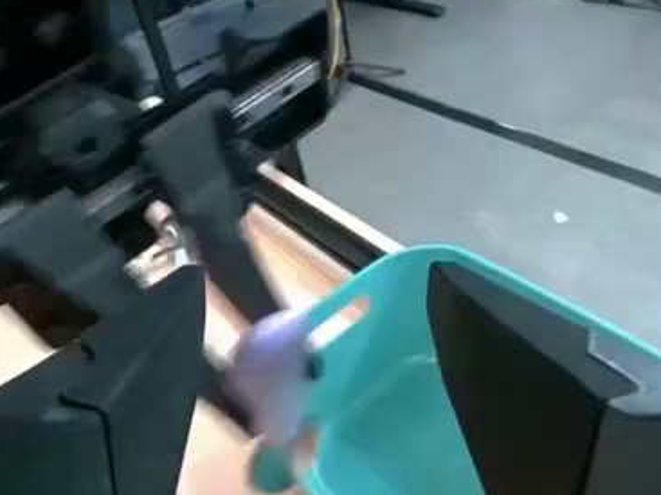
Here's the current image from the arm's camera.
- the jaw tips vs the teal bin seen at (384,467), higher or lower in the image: higher
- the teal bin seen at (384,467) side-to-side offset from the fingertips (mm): right by 52
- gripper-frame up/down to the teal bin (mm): down by 192
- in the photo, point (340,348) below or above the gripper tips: below
